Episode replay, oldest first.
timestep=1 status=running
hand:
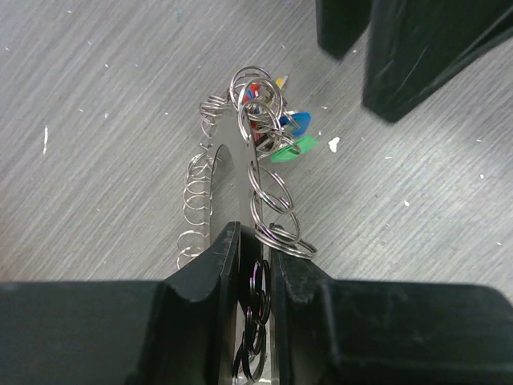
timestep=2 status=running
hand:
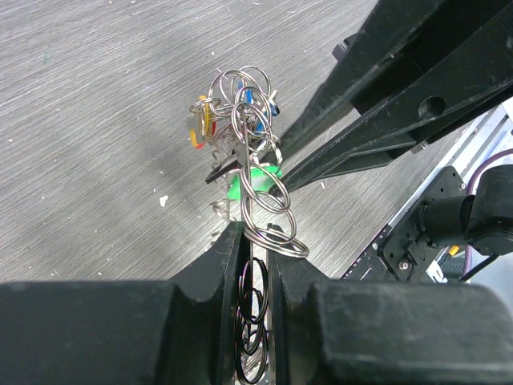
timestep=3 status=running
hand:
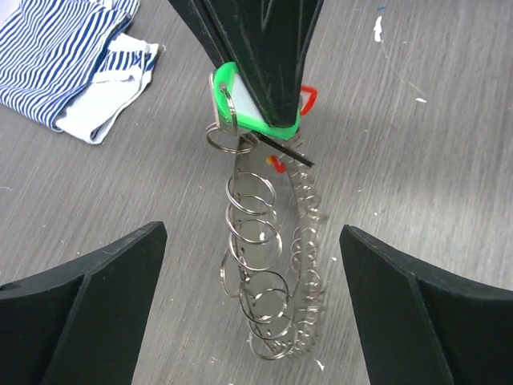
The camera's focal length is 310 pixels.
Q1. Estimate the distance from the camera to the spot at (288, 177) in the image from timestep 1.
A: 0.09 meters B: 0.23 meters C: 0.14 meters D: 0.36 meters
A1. B

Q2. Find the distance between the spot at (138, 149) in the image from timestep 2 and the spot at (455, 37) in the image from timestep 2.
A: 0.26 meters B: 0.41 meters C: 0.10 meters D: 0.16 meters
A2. A

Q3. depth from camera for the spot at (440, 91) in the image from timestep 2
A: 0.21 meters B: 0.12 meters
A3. B

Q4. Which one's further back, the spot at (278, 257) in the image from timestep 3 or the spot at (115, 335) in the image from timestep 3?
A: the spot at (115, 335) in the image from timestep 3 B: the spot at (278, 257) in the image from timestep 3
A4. B

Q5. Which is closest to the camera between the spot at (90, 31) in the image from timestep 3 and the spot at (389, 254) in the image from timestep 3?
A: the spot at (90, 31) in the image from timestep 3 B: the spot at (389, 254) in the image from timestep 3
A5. B

